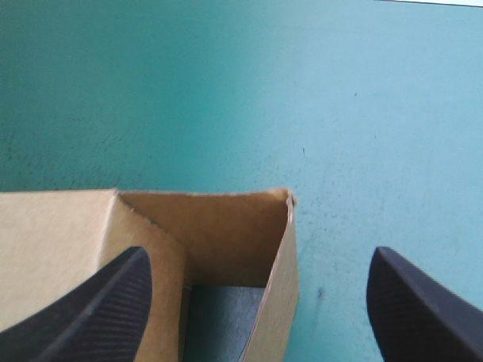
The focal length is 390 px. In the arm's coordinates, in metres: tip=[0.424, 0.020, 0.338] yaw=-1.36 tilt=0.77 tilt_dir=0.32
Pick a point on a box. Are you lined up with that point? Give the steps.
Box: at (203, 239)
Spot straight below the gripper: (281, 317)
Error right in the image ≈ -0.055 m
Error up in the image ≈ 0.048 m
Image right, in the arm's axes = (cos(yaw), sin(yaw)) = (cos(-1.36), sin(-1.36)) = (0.209, -0.978)
Image up, in the arm's axes = (-sin(yaw), cos(yaw)) = (0.978, 0.209)
Move = error right × image right + error up × image up = -0.055 × (0.209, -0.978) + 0.048 × (0.978, 0.209) = (0.035, 0.064) m
New position = tip + move = (0.424, 0.020) + (0.035, 0.064) = (0.459, 0.084) m
Length of the move = √(0.035² + 0.064²) = 0.073 m
Lined up (within 0.02 m)? 0.073 ≥ 0.02, so no
